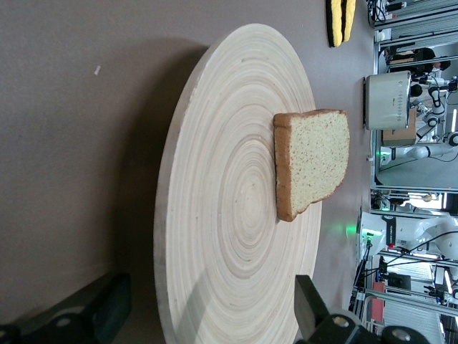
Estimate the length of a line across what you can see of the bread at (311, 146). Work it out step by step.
Physical span ≈ 10.5 cm
Opposite edges: (310, 111), (314, 202)
Span in pixels = √((314 − 310)² + (202 − 111)²) = 91 px
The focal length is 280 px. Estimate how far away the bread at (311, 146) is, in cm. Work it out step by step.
Distance from the camera = focal length × physical span / span in pixels = 280 × 10.5 / 91 = 32.3 cm
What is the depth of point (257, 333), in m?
0.246
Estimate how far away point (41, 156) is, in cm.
11.3
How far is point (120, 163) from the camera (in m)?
0.147
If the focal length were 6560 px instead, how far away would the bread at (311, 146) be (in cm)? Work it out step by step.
Distance from the camera = focal length × physical span / span in pixels = 6560 × 10.5 / 91 = 756.9 cm
